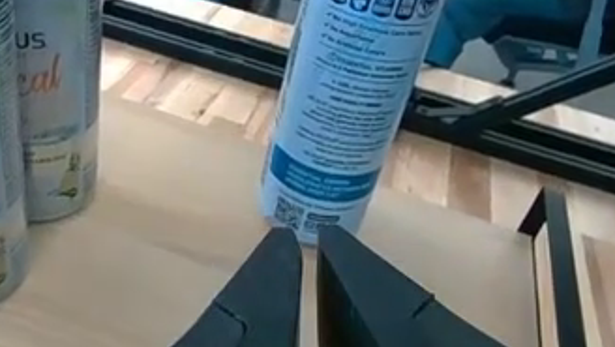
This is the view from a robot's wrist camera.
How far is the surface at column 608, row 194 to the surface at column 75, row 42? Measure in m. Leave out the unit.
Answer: 0.629
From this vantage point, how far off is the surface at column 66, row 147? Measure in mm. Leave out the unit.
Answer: 260
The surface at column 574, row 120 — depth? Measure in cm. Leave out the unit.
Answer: 79.3
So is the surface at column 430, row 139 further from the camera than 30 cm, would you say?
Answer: yes
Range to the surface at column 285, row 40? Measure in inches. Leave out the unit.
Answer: 31.7
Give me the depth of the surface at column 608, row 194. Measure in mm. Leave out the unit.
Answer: 697
